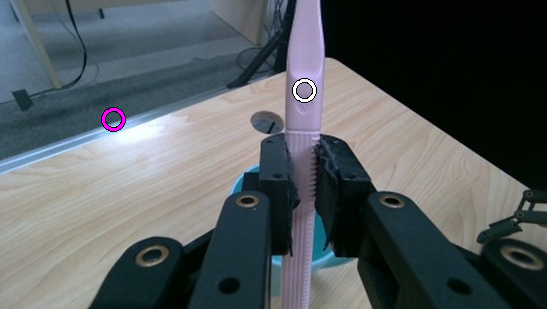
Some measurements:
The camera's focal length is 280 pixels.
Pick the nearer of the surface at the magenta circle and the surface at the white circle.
The surface at the white circle

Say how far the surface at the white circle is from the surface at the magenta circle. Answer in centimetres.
133.6 centimetres

